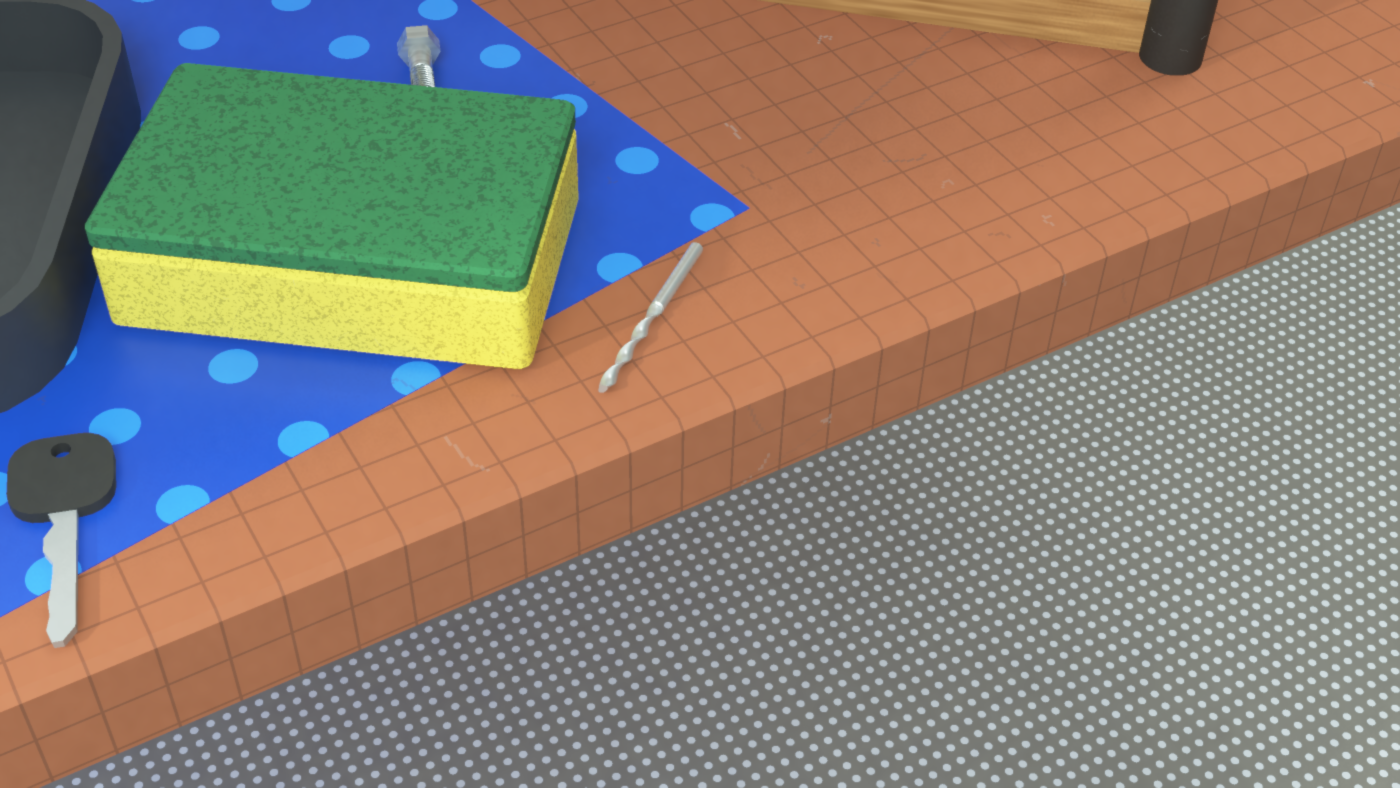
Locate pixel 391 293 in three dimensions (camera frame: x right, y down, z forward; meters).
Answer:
(-0.064, -0.021, 0.380)

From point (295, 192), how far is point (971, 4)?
192 millimetres

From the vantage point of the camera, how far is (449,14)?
0.487 m

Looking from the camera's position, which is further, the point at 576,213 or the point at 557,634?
the point at 557,634

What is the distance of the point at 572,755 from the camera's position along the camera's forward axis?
1.135 metres

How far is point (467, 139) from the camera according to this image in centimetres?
40.3

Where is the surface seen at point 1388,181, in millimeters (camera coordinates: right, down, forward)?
(178, -55, 474)

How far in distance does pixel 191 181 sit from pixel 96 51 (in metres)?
0.081

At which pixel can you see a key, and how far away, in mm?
[62, 505], 360 mm

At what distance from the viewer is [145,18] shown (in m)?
0.483

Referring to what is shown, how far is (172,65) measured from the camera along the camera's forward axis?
46.9 centimetres

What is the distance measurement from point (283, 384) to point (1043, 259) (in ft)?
0.570

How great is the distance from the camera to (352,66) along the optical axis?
47.0cm

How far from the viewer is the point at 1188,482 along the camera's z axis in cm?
130.5

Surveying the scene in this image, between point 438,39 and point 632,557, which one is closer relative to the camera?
point 438,39

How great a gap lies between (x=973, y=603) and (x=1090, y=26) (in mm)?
787

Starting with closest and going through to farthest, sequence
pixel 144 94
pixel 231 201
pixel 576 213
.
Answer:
1. pixel 231 201
2. pixel 576 213
3. pixel 144 94

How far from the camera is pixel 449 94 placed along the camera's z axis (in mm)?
414
